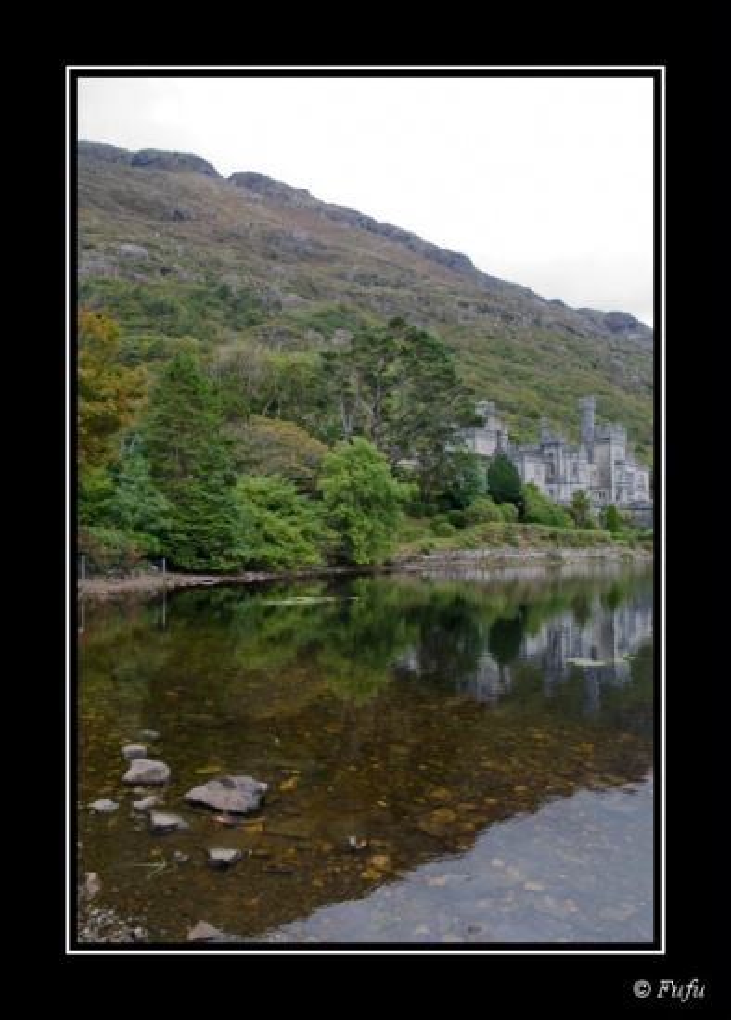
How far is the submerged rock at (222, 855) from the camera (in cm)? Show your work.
Edge pixels: (206, 854), (241, 858)
Actual size ≈ 17.3 cm
Size in pixels = sqrt((241 - 206)^2 + (858 - 854)^2) = 35 px
Focal length ≈ 650 px
Distance from the camera = focal length * actual size / size in pixels = 650 * 17.3 / 35 = 321.3 cm
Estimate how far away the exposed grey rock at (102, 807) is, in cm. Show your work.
Edge pixels: (86, 806), (119, 806)
Actual size ≈ 18.7 cm
Size in pixels = 119 - 86 = 33 px
Distance from the camera = focal length * actual size / size in pixels = 650 * 18.7 / 33 = 368.3 cm
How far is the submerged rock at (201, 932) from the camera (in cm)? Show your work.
Edge pixels: (186, 935), (221, 934)
Actual size ≈ 14.5 cm
Size in pixels = sqrt((221 - 186)^2 + (935 - 934)^2) = 35 px
Distance from the camera = focal length * actual size / size in pixels = 650 * 14.5 / 35 = 269.3 cm
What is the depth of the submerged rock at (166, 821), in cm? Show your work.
Edge pixels: (149, 819), (188, 826)
Actual size ≈ 21.6 cm
Size in pixels = sqrt((188 - 149)^2 + (826 - 819)^2) = 40 px
Distance from the camera = focal length * actual size / size in pixels = 650 * 21.6 / 40 = 351.0 cm
